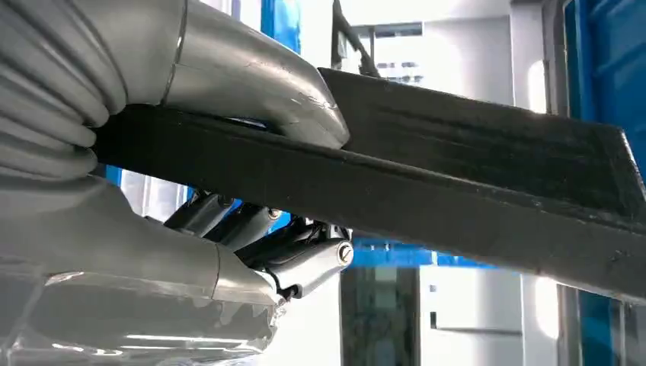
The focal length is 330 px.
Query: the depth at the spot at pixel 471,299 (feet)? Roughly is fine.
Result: Approx. 8 ft
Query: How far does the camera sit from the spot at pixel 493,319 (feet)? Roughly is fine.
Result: Approx. 8 ft
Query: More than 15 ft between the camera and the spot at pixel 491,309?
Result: No
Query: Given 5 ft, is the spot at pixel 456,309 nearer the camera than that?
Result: No
